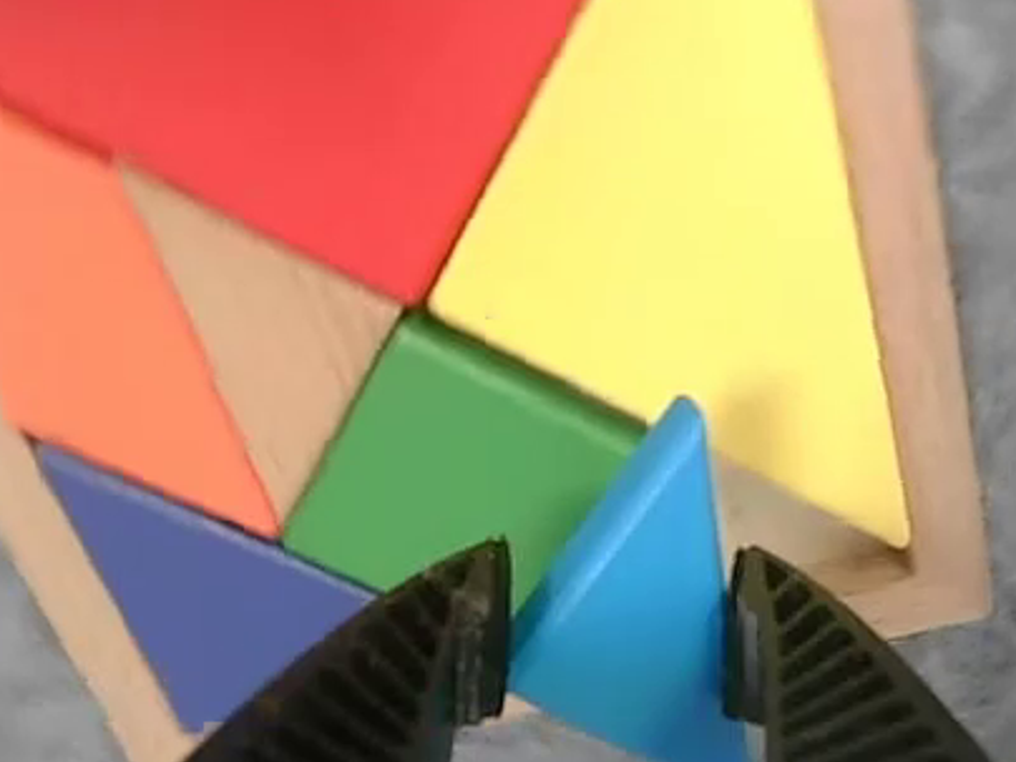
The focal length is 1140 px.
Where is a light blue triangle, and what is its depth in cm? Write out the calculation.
Location: (632, 612)
Edges: (513, 632), (725, 603)
Size in the image = √((725 - 513)² + (632 - 603)²) = 214 px
Physical size ≈ 2.2 cm
Distance from the camera = focal length × physical size / size in the image = 1140 × 2.2 / 214 = 11.7 cm
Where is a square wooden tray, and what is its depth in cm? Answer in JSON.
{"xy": [914, 325], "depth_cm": 14.5}
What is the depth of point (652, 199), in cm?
13.3
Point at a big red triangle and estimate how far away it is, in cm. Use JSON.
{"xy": [308, 23], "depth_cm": 12.0}
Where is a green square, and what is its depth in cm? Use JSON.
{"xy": [443, 479], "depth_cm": 14.7}
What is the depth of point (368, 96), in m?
0.12
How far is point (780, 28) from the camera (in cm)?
12.5
